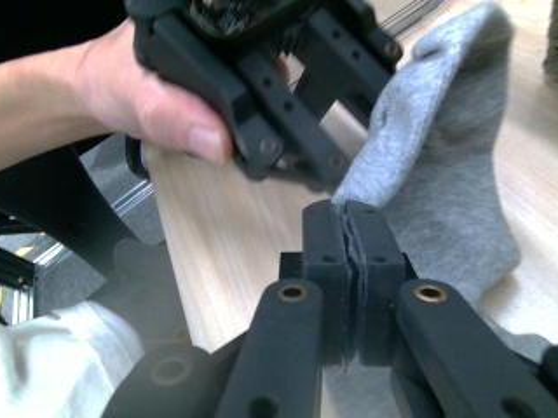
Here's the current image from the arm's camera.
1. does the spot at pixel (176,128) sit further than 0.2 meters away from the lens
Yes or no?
No
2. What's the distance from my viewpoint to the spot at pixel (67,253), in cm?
Depth: 136.3 centimeters.
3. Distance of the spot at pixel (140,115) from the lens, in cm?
13.2 centimeters.
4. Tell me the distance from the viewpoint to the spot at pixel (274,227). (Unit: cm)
Roughly 18.6 centimeters.
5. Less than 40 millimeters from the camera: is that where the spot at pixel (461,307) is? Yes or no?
No
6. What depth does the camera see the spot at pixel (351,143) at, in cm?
The depth is 19.4 centimeters.
